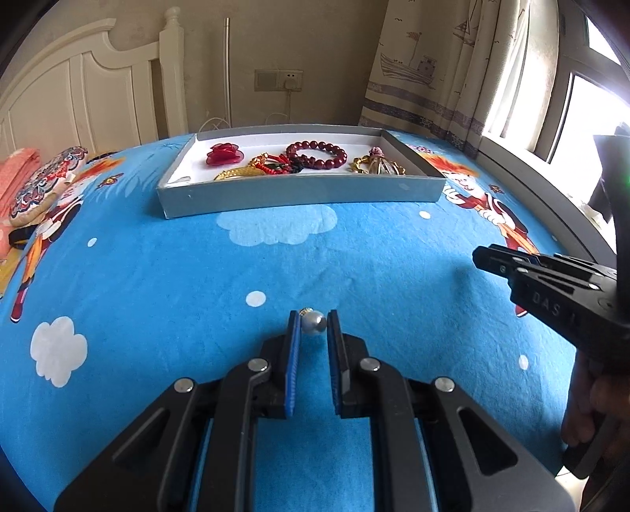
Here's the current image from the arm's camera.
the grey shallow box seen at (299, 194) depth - 21 cm
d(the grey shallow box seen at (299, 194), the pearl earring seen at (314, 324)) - 13 cm
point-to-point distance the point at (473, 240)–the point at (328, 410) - 21 cm
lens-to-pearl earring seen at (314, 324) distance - 12 cm
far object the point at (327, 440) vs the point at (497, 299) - the point at (497, 299)
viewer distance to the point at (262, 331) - 13 cm
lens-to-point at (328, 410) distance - 10 cm
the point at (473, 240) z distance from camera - 21 cm
